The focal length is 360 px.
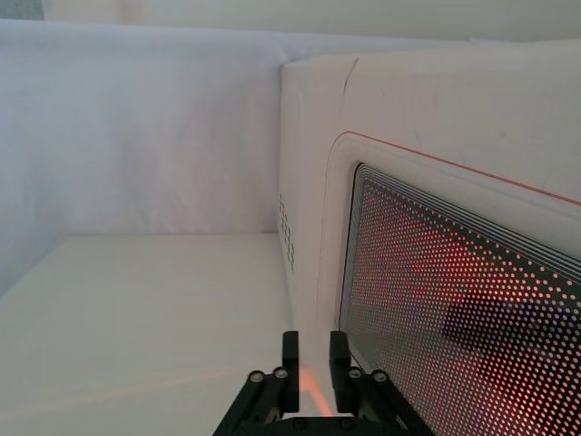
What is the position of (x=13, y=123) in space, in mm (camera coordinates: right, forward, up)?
(-378, 481, 129)

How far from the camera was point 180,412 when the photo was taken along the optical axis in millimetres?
271

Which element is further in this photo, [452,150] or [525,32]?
[525,32]

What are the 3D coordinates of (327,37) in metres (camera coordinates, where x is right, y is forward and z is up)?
(0.045, 0.483, 0.243)

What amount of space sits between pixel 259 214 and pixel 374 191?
1.226 ft

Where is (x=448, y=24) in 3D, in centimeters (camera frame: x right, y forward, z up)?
(24.6, 56.7, 30.7)

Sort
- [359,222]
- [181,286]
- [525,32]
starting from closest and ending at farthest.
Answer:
1. [359,222]
2. [181,286]
3. [525,32]

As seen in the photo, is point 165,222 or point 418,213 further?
point 165,222

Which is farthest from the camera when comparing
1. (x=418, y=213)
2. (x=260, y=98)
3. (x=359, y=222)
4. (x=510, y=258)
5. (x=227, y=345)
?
(x=260, y=98)

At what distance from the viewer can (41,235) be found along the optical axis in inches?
21.28

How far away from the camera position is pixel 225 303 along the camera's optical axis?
0.401 metres

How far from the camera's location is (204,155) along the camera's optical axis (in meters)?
0.521

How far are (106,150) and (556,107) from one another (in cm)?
53.4

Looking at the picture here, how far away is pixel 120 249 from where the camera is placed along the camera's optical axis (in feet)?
1.673

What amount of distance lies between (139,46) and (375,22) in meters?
0.349

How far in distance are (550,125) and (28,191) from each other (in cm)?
61.7

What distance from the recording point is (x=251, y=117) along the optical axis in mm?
507

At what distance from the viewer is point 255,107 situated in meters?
0.502

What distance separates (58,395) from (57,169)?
1.130ft

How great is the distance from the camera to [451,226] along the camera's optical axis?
147mm

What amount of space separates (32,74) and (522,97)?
562 millimetres

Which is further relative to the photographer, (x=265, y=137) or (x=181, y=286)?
(x=265, y=137)

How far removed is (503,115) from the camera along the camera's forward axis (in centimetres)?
11.1
